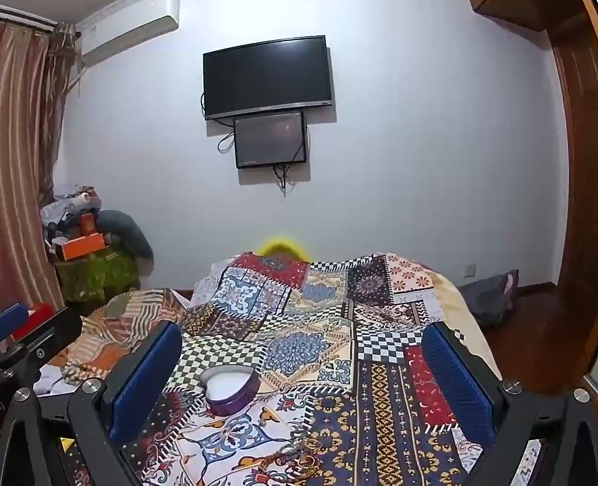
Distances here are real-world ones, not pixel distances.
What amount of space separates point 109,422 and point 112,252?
72.07 inches

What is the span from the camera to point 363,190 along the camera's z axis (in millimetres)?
1581

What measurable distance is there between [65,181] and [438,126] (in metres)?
2.68

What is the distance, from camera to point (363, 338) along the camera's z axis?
19.95 inches

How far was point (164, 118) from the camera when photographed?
5.116ft

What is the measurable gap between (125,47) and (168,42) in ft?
1.32

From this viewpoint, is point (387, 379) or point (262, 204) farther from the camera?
point (262, 204)

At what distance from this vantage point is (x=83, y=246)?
1.31 meters

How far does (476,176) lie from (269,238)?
1331 mm

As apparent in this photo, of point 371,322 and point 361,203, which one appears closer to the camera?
point 371,322

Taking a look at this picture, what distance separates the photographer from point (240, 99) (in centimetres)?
144.0

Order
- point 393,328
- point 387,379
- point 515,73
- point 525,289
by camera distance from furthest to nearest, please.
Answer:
1. point 525,289
2. point 515,73
3. point 393,328
4. point 387,379

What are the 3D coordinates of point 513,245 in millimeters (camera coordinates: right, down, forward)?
(1455, 13, 1561)

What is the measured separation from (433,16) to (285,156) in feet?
4.42

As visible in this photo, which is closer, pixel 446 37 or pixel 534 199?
pixel 446 37

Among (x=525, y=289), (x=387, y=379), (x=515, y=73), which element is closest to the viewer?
(x=387, y=379)

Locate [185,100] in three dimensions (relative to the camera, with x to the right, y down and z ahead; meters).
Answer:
(-0.700, -0.876, 1.524)

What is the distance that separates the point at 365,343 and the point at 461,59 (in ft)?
5.83

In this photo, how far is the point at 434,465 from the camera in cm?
21.5

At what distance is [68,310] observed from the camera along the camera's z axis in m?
0.12

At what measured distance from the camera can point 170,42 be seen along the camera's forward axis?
1422mm

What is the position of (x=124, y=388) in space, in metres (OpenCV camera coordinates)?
(-0.053, 0.044, 0.067)

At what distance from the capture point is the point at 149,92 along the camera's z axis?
1.52m
